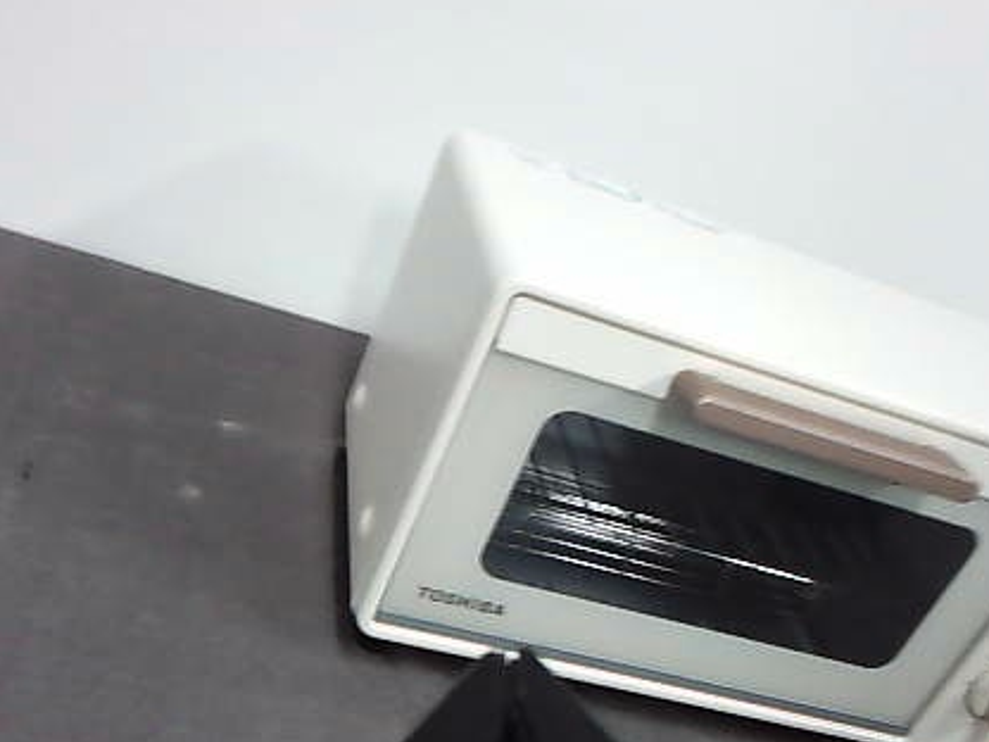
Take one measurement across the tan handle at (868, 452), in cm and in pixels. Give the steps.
True span ≈ 13.3 cm
Edges: (672, 389), (977, 487)
Apparent span = √((977 - 672)² + (487 - 389)²) = 320 px
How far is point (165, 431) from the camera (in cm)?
58.7
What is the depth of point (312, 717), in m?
0.452
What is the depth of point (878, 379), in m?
0.457
